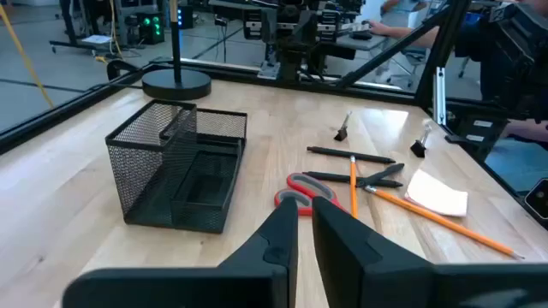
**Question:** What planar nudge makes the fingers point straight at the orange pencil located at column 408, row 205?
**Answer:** 157 mm right and 123 mm down in the gripper's frame.

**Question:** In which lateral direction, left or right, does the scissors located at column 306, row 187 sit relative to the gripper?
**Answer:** It's right for the scissors located at column 306, row 187.

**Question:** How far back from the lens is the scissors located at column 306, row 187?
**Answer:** It's about 366 mm away.

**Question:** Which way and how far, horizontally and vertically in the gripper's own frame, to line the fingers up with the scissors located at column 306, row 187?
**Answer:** The in-plane displacement from the gripper axis to the scissors located at column 306, row 187 amounts to 29 mm right and 108 mm down.

